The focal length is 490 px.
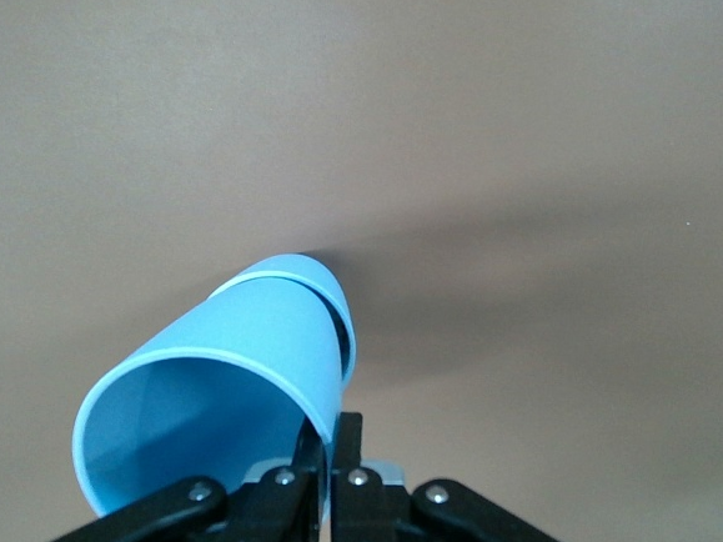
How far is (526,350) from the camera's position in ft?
1.141

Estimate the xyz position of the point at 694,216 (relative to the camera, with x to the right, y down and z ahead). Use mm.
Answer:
(230, -37, 327)

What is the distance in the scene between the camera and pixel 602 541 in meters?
0.393

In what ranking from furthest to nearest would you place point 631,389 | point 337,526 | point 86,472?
1. point 631,389
2. point 86,472
3. point 337,526

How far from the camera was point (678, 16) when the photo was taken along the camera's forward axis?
29.4cm

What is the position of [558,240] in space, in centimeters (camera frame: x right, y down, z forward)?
(13.5, -2.1, 32.8)

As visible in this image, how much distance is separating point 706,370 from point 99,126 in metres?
0.457

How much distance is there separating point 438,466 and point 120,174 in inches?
12.09

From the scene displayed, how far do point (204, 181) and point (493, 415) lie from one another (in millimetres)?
264

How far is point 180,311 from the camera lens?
1.090ft

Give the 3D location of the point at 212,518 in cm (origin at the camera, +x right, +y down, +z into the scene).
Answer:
(-3.3, 5.5, 10.7)

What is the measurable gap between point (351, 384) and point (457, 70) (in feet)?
0.732

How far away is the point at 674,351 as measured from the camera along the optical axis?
1.155ft

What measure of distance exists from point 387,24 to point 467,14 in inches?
1.94

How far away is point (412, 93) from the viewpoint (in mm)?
301

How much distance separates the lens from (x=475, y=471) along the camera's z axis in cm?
37.2

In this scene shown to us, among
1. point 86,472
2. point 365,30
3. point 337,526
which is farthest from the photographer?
point 365,30

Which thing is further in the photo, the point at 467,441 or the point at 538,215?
the point at 467,441

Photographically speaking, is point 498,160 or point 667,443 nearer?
point 498,160

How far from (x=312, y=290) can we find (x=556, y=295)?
18.7 centimetres

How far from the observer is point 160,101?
29.9 centimetres

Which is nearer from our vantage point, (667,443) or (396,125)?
(396,125)

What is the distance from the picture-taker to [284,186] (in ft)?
1.029
